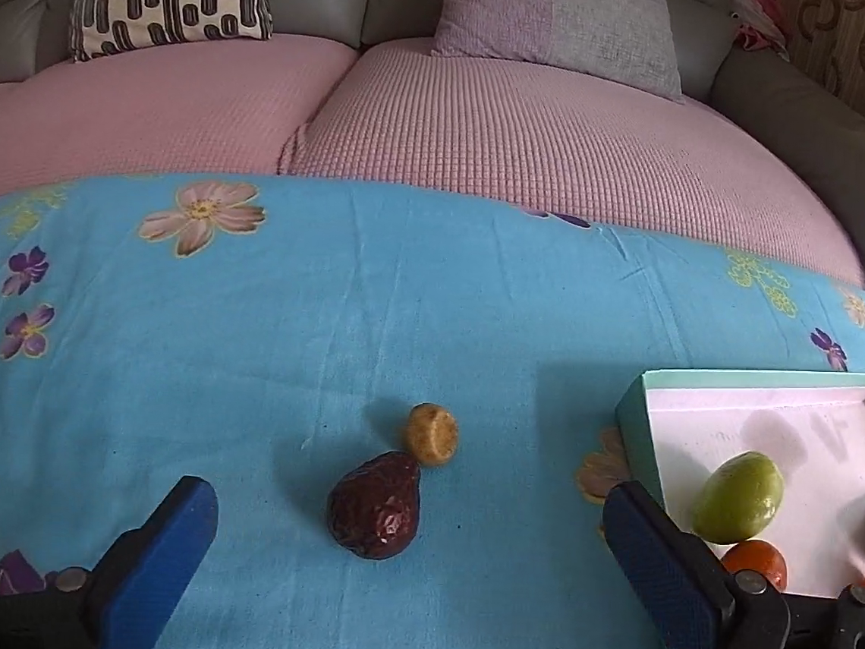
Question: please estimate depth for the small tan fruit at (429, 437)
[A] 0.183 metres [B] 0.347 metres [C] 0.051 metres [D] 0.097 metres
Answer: [A] 0.183 metres

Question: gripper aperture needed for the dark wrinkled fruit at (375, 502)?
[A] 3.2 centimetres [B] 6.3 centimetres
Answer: [A] 3.2 centimetres

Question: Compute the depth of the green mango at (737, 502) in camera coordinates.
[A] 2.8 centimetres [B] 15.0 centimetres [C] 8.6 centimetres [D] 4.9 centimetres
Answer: [B] 15.0 centimetres

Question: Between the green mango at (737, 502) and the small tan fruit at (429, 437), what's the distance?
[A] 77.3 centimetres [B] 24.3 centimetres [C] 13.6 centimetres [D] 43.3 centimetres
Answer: [C] 13.6 centimetres

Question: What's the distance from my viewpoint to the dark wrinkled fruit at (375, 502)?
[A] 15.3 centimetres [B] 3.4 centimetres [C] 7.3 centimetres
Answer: [A] 15.3 centimetres

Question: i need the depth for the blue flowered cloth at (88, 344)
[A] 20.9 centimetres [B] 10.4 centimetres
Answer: [A] 20.9 centimetres

